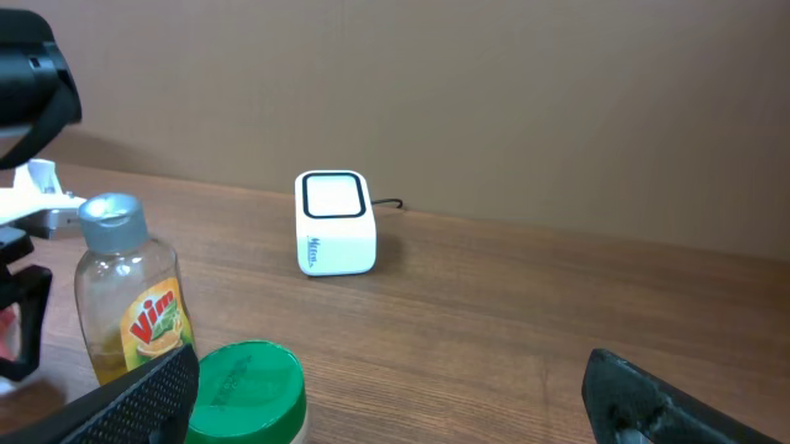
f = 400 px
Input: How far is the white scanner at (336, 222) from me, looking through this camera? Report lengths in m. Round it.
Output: 0.45 meters
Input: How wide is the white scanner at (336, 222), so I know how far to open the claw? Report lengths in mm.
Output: 87 millimeters
